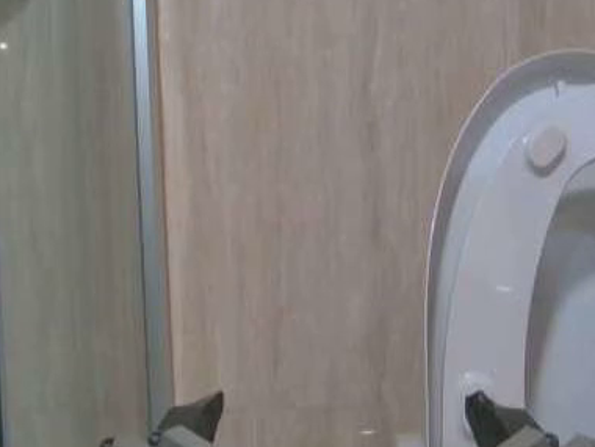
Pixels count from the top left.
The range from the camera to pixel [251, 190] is 0.878 meters.
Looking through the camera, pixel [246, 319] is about 0.883 meters away.
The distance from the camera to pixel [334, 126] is 0.859 meters.
